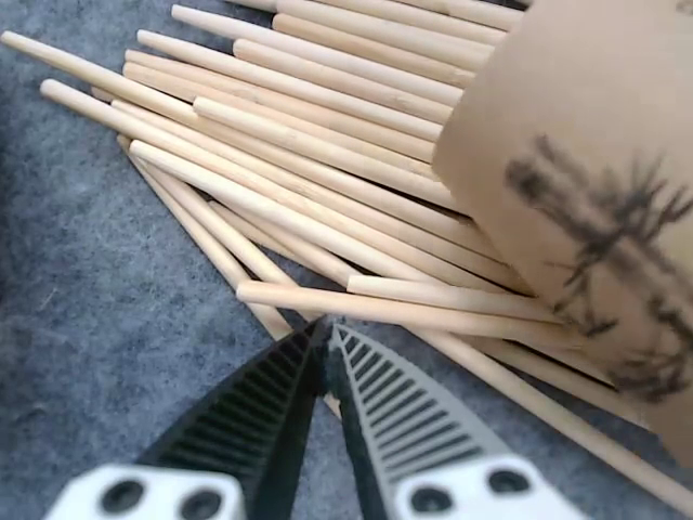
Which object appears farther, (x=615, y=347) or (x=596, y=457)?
(x=596, y=457)

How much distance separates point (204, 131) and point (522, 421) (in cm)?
11.5

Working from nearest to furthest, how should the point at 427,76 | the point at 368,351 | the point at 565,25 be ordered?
the point at 565,25 → the point at 368,351 → the point at 427,76

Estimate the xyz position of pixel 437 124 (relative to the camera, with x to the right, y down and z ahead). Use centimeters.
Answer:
(2.4, -3.6, 12.9)

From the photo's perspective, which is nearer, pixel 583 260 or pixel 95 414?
pixel 583 260

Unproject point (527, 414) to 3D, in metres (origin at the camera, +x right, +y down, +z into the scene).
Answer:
(0.048, 0.041, 0.130)

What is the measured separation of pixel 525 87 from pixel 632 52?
1.6cm

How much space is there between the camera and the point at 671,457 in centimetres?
12.8

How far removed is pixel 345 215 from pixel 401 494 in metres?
0.076

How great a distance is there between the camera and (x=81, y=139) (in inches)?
5.70

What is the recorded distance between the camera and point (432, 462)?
0.077 m

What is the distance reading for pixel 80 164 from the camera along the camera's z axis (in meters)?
0.144

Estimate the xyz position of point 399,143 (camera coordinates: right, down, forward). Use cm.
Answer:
(1.4, -3.1, 12.9)

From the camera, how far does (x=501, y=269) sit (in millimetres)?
124

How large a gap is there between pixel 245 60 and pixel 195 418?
0.096 m

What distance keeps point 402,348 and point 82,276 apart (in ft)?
0.305

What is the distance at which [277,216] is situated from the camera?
0.126 meters

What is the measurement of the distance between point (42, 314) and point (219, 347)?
0.052 m

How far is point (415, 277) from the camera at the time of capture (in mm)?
124

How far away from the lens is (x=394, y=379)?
10.0 cm

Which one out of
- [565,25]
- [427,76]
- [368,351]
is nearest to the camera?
[565,25]

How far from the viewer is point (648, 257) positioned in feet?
0.253
